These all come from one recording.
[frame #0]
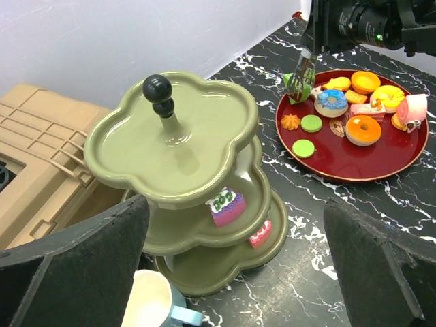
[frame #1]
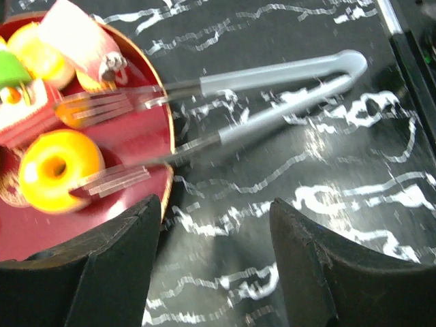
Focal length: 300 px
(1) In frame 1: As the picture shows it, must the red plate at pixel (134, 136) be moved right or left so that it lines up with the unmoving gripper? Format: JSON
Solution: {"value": "right"}
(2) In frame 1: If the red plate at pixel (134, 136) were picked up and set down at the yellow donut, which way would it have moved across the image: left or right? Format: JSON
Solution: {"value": "left"}
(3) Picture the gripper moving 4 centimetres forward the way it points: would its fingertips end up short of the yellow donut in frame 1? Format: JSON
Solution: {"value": true}
